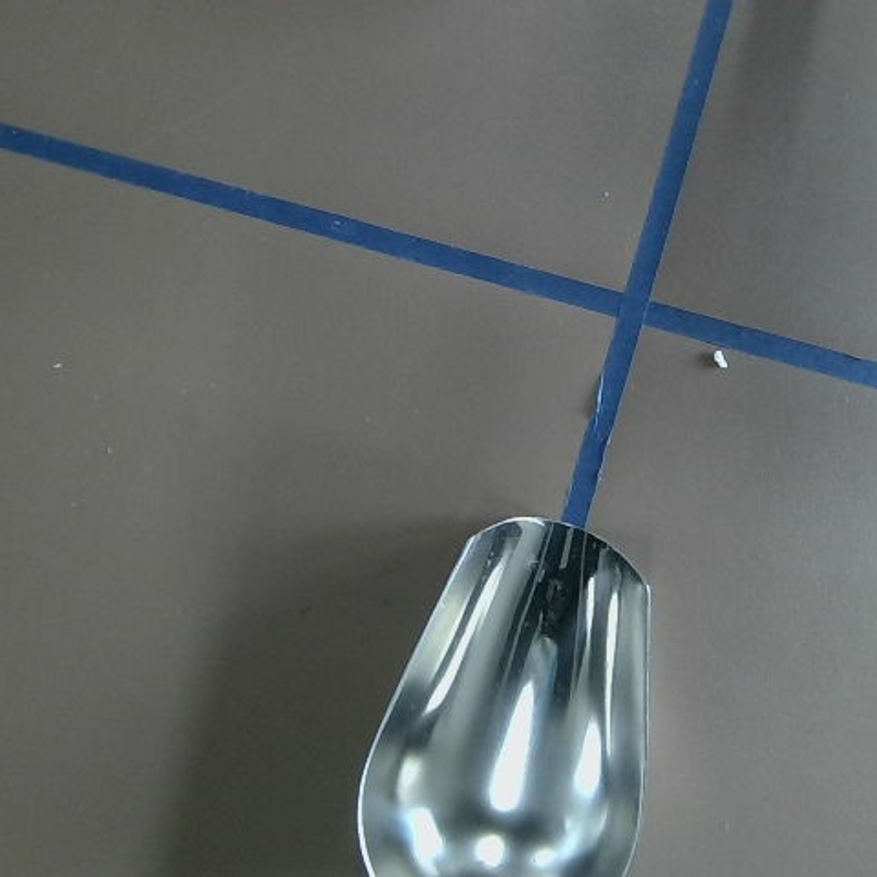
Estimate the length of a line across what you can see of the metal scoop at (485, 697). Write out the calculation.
Real size ≈ 9.3 cm
Edges: (393, 696), (645, 701)
Size in the image = √((645 - 393)² + (701 - 696)²) = 252 px
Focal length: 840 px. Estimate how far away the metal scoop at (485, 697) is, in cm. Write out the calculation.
Depth = focal length · real size / size in the image = 840 · 9.3 / 252 = 31.0 cm
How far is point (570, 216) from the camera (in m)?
0.34
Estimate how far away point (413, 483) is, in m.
0.33
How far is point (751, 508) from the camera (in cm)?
33.2
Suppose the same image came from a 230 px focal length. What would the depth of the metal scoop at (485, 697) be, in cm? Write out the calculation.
Depth = focal length · real size / size in the image = 230 · 9.3 / 252 = 8.5 cm
